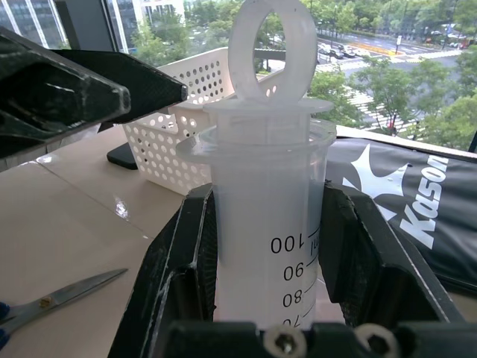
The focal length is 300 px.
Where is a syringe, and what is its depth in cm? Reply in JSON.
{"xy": [264, 152], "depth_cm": 7.7}
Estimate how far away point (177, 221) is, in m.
0.08
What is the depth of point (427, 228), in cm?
24.3
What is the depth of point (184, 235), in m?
0.07
